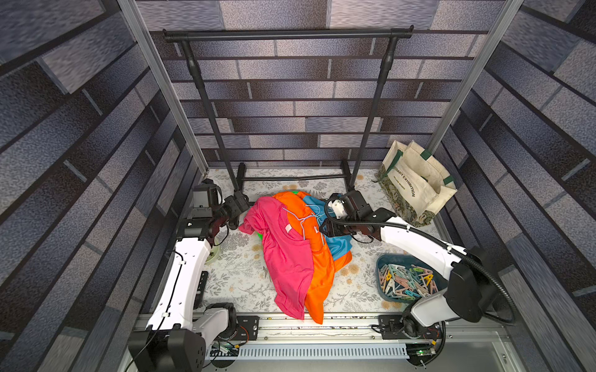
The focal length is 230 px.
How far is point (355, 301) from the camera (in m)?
0.812
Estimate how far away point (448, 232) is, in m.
1.043
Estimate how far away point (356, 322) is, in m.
0.785
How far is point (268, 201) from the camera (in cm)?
96.0
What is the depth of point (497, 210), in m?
0.773
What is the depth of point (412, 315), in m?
0.650
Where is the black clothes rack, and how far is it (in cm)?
(347, 178), 115.1 cm
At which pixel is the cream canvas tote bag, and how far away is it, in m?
(413, 183), 0.926 m
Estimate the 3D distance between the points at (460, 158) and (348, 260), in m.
0.652
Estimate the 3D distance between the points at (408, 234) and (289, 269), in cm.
41.5
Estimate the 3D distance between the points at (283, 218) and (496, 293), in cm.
66.1
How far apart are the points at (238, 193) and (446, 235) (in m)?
0.950
